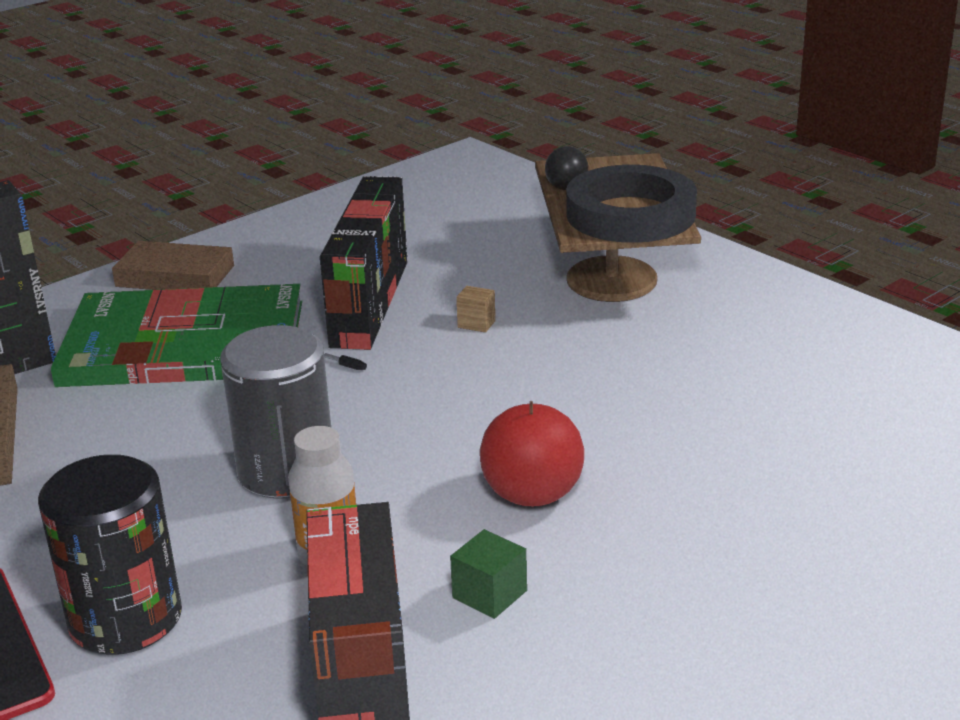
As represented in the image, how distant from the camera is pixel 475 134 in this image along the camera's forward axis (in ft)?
13.80

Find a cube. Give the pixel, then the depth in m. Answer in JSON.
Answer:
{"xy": [489, 573], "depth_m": 0.911}

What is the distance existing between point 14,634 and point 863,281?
2.71 metres

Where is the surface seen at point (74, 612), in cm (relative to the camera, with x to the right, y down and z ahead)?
(-25.6, 15.9, 89.5)

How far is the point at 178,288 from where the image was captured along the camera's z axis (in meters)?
1.34

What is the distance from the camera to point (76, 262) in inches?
139.68

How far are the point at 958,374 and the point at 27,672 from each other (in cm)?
75.6

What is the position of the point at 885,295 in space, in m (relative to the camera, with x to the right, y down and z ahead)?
(0.930, -0.148, 3.257)

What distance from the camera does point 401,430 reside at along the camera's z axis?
3.692 feet

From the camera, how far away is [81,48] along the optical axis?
16.569 feet

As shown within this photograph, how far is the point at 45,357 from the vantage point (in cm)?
122.9

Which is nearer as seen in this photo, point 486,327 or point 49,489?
point 49,489

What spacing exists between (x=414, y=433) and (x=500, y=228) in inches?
15.04

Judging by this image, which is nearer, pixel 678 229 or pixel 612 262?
pixel 678 229

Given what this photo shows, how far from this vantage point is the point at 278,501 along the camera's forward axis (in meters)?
1.05

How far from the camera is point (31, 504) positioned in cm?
105.5

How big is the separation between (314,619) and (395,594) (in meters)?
0.05
